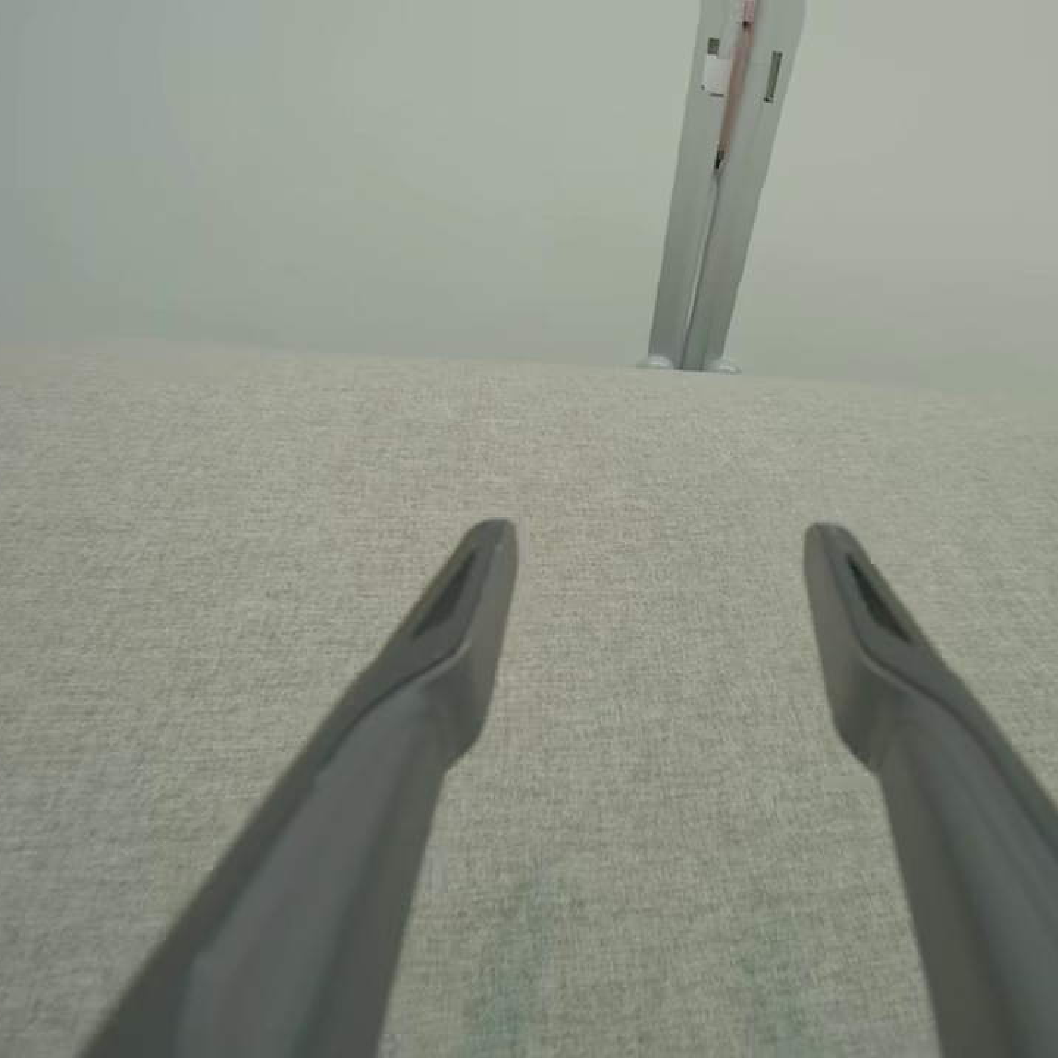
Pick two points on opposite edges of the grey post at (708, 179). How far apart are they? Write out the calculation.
True size ≈ 7.7 cm
Opposite edges: (675, 173), (763, 190)
Size in the image = √((763 - 675)² + (190 - 173)²) = 90 px
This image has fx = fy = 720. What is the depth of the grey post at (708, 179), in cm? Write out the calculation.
Distance = focal length × true size / size in the image = 720 × 7.7 / 90 = 61.6 cm
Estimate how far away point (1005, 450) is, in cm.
34.4
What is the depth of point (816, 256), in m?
0.650
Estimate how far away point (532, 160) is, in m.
0.567
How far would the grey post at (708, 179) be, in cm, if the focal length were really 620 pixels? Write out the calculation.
Distance = focal length × true size / size in the image = 620 × 7.7 / 90 = 53.0 cm
